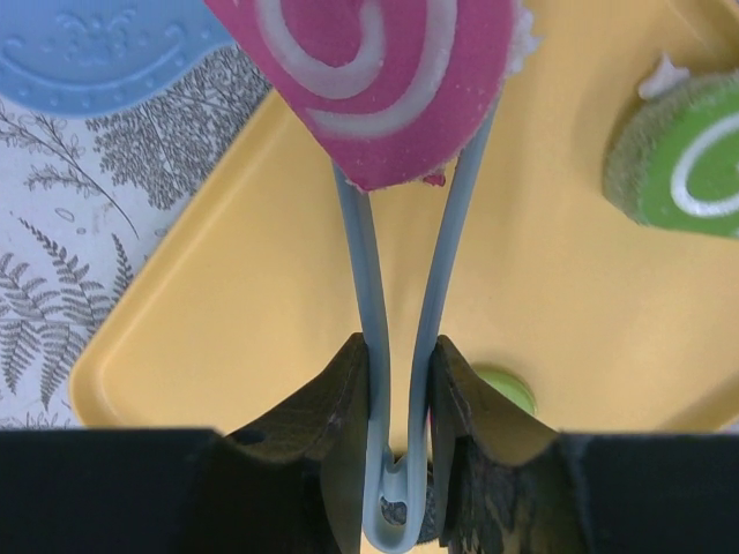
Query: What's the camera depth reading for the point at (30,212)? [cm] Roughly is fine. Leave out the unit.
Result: 23
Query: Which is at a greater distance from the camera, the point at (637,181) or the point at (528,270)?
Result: point at (528,270)
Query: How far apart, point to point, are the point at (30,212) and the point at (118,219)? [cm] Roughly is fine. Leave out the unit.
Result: 4
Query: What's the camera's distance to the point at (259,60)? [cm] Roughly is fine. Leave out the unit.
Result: 9
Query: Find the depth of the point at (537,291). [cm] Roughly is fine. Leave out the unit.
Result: 20
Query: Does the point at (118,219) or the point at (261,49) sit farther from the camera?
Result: point at (118,219)
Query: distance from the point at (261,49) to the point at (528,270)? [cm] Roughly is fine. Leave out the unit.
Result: 14
